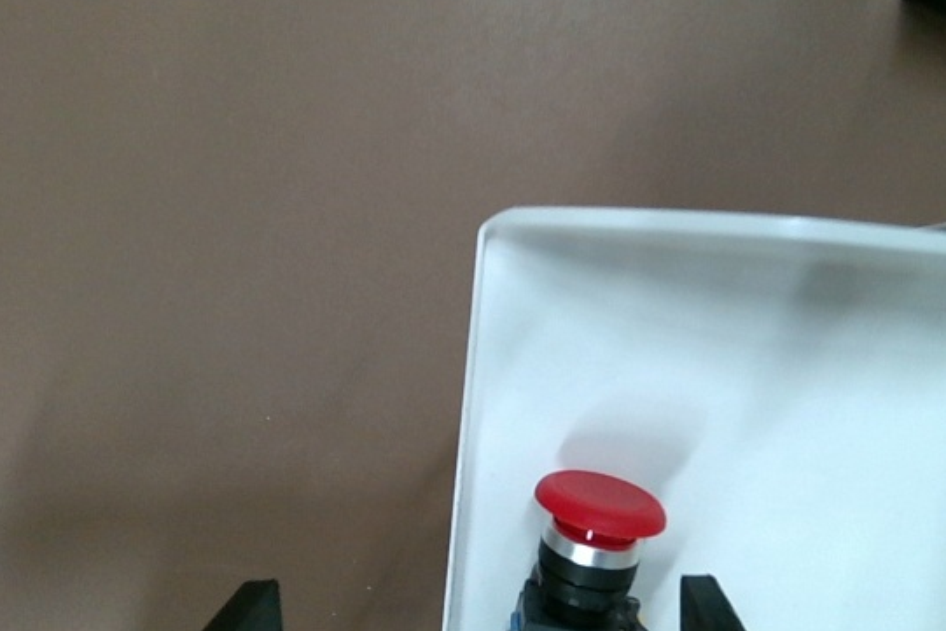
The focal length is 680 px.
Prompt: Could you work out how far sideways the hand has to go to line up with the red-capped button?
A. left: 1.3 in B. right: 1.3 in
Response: B

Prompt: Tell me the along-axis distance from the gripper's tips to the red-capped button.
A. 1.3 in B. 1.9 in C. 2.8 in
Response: A

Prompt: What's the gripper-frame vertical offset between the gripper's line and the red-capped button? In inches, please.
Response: Up: 0.3 in

